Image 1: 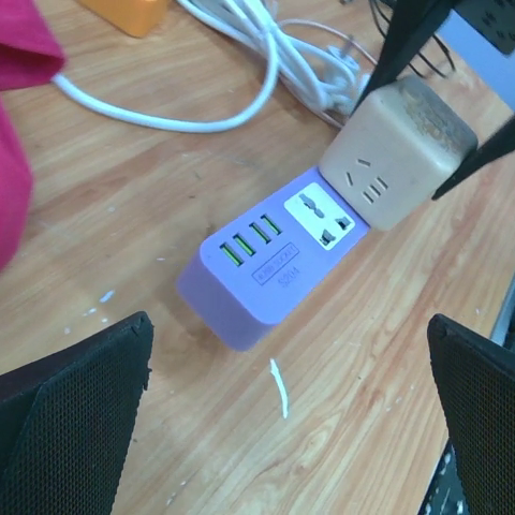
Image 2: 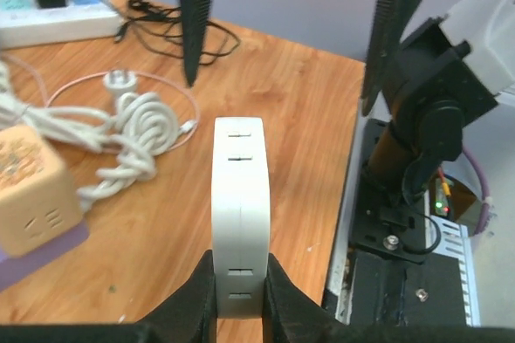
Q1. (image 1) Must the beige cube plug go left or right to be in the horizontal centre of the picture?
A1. Left.

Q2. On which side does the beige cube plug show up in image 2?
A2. Left.

